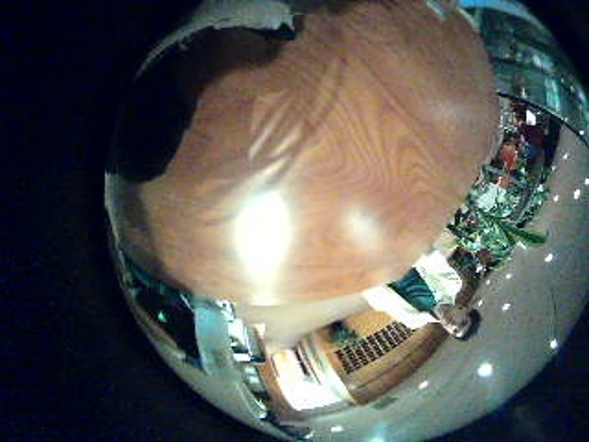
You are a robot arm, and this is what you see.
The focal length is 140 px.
The surface at (311,315) and the surface at (289,131): which is further from the camera?
the surface at (311,315)

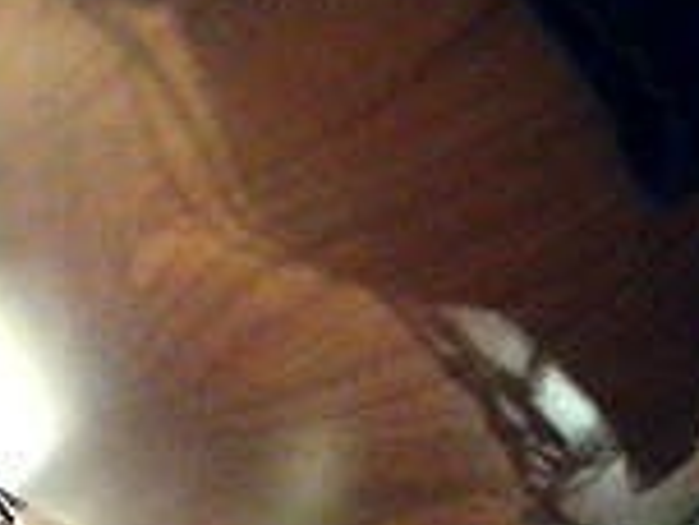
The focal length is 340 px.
The surface at (62,204) and the surface at (89,389): which is further from the camera?
the surface at (89,389)

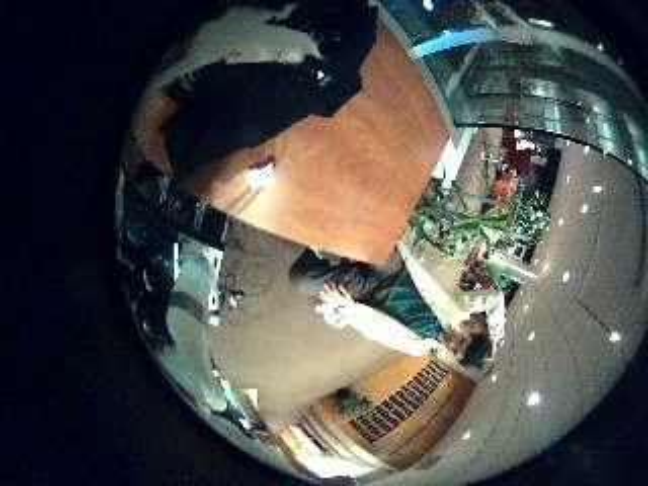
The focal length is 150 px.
The surface at (420,177) and the surface at (389,312): which is further from the camera?
the surface at (389,312)

